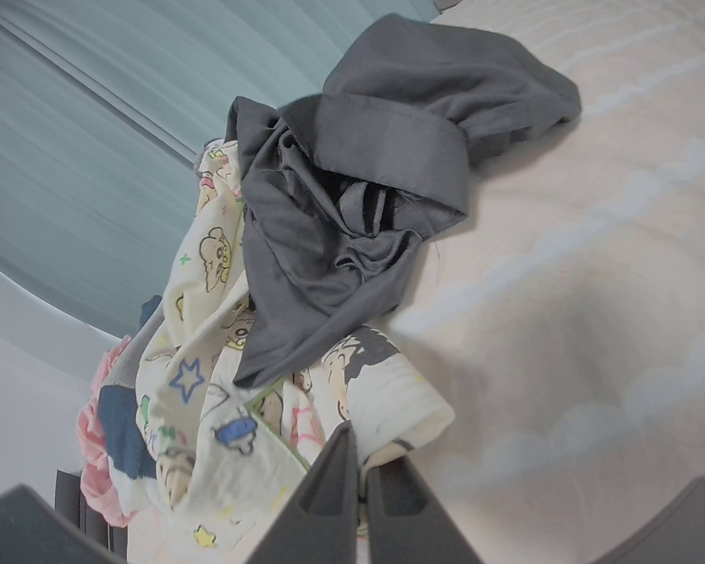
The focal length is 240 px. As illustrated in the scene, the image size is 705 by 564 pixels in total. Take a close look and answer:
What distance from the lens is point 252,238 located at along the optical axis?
137 millimetres

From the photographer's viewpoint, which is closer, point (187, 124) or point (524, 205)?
point (524, 205)

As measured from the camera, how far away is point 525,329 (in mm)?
82

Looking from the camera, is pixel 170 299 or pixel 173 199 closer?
pixel 170 299

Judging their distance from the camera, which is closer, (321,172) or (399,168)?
(399,168)

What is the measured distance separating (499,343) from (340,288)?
0.08 meters

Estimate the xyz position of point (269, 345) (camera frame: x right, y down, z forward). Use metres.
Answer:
(-0.039, 0.030, 0.110)

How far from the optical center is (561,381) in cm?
6.5

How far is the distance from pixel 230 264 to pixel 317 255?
0.07 meters

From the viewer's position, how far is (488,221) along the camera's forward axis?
0.380ft

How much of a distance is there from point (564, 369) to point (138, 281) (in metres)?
1.89

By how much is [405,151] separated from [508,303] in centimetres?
8.0

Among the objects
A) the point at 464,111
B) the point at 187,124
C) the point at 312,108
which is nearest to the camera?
the point at 464,111

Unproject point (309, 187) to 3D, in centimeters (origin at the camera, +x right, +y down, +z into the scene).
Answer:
(-2.4, -5.3, 13.1)

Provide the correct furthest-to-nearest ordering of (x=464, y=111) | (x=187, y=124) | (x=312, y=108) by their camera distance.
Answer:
(x=187, y=124), (x=312, y=108), (x=464, y=111)

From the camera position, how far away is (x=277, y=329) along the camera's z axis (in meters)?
0.11

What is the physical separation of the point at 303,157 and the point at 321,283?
0.244 ft

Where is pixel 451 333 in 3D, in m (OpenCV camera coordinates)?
(0.044, 0.022, 0.103)

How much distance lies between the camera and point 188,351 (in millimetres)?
117

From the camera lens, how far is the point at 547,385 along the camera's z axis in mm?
68

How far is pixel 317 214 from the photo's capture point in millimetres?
137

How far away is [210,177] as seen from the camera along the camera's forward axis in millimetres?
161

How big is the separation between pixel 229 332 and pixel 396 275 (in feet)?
0.33
